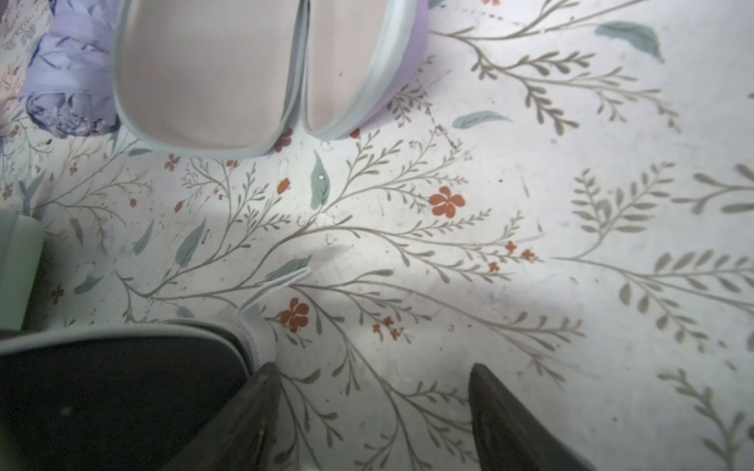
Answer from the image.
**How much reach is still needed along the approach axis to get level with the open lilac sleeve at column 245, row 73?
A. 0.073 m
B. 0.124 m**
B

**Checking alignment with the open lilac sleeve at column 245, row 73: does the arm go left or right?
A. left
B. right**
A

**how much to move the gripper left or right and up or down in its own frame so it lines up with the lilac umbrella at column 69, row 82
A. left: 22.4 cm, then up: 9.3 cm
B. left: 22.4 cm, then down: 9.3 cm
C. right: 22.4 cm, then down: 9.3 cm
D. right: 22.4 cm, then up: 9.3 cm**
A

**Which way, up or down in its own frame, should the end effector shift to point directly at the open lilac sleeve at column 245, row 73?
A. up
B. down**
A

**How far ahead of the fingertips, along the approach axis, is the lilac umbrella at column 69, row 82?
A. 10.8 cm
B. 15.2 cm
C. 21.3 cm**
B

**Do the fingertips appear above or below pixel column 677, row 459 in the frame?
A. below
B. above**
B

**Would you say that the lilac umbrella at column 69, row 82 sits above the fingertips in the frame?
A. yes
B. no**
A

